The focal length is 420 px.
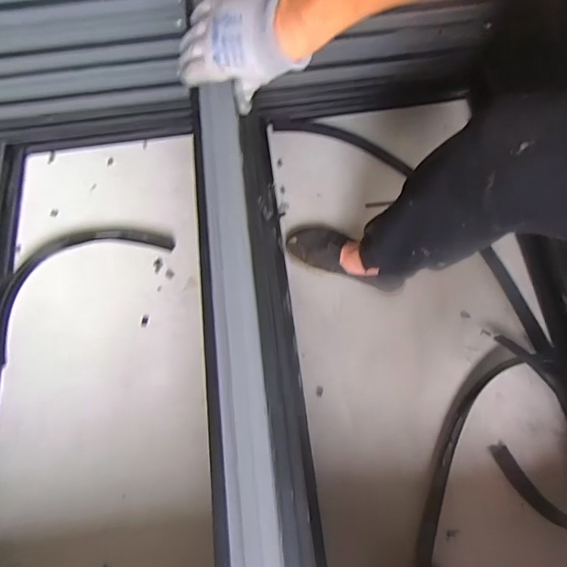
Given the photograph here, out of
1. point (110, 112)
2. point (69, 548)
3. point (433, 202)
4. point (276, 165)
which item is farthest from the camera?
point (276, 165)

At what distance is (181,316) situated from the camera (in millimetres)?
864

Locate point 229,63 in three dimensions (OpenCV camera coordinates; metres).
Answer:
(-0.055, -0.227, 0.439)

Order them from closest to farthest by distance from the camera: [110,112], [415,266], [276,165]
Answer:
1. [415,266]
2. [110,112]
3. [276,165]

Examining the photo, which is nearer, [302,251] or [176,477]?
[176,477]

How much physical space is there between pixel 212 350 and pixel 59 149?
645mm

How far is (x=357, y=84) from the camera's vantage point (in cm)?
88.2

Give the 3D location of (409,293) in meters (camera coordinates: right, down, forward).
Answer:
(0.270, 0.022, 0.881)

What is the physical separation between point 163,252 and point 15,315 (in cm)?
32.3

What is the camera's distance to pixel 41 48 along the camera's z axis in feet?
2.603

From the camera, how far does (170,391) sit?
0.814 meters

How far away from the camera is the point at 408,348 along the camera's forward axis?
86.7 centimetres

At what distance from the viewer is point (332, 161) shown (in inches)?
38.19

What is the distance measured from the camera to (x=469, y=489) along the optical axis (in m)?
0.730

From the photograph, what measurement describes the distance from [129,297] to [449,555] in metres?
0.763

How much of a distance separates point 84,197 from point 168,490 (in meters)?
0.674

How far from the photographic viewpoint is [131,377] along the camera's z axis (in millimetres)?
816

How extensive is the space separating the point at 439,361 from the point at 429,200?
46.1 centimetres

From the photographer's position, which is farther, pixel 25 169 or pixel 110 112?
pixel 25 169

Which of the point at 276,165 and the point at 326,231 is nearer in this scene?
the point at 326,231

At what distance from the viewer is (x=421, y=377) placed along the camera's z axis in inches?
33.20

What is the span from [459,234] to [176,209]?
661 millimetres

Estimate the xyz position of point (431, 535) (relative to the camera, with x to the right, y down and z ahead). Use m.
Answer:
(0.255, 0.433, 0.696)
